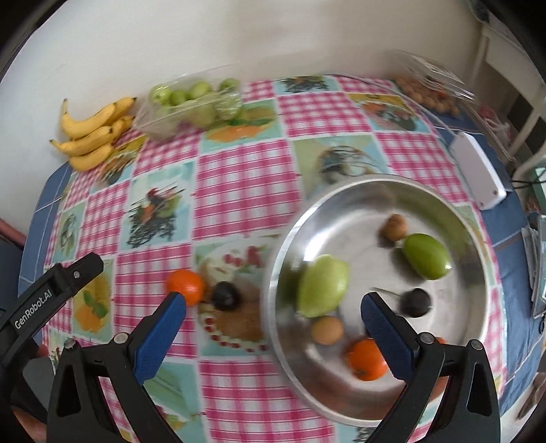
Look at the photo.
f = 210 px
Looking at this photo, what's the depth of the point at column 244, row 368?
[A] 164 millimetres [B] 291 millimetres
[A] 164 millimetres
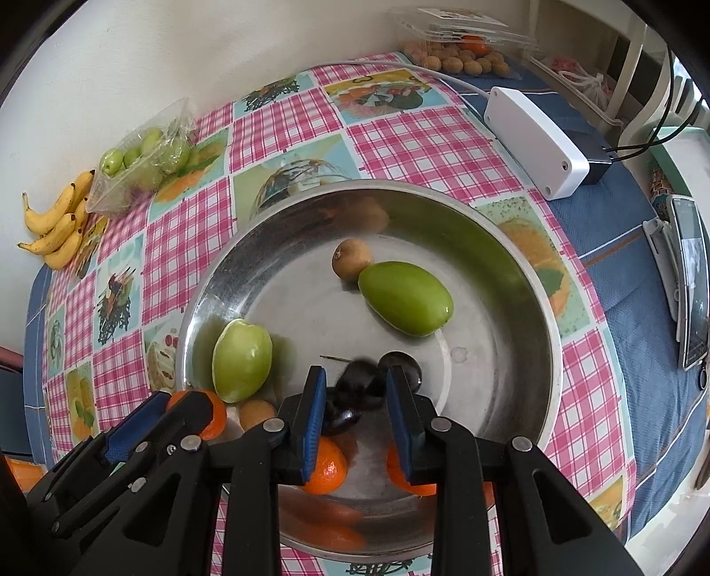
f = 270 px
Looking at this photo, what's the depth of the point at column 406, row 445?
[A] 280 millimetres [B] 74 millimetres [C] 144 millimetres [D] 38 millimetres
[B] 74 millimetres
